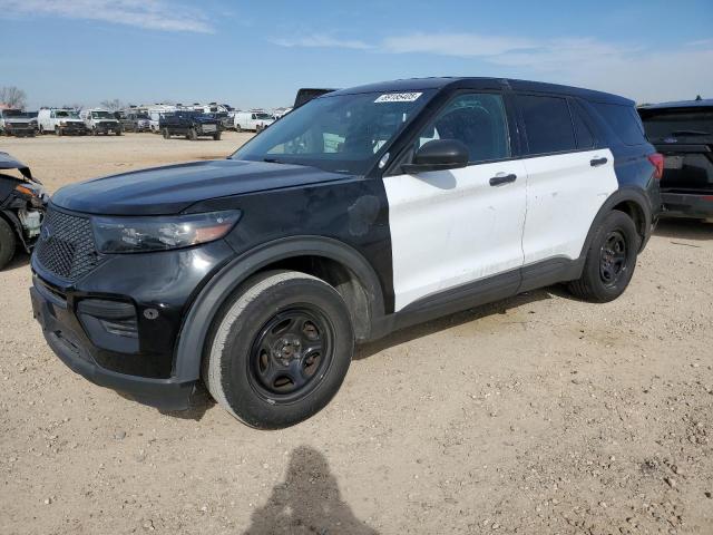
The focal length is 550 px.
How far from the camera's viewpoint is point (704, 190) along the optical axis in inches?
278

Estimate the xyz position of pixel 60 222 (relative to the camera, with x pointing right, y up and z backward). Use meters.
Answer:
(-1.55, 0.24, -2.90)

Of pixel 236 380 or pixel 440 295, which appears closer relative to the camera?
pixel 236 380

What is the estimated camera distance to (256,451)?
2803 mm

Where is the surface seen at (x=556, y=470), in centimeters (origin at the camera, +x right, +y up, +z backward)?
(96, -97, -265)

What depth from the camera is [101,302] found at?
2.52 m

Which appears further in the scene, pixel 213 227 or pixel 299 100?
pixel 299 100

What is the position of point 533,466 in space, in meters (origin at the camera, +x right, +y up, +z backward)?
(0.86, -0.96, -2.69)

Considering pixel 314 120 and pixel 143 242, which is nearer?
pixel 143 242

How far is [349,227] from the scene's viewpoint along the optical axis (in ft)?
9.77

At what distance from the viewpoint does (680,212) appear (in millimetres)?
7195

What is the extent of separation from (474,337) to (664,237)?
4913 mm

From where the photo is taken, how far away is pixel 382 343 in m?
4.01

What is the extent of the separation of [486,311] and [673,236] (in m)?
4.55

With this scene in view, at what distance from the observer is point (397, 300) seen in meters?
3.24

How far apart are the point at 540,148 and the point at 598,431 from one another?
6.65 ft

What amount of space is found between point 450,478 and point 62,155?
2227cm

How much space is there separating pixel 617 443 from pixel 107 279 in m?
2.65

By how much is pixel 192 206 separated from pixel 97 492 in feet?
4.49

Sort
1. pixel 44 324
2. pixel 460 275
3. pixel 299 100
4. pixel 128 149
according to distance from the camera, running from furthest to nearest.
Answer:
pixel 128 149 → pixel 299 100 → pixel 460 275 → pixel 44 324

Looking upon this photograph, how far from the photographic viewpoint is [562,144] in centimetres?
418

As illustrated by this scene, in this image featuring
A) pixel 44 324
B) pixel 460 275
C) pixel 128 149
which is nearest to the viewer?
pixel 44 324

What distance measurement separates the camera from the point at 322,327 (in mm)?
2988
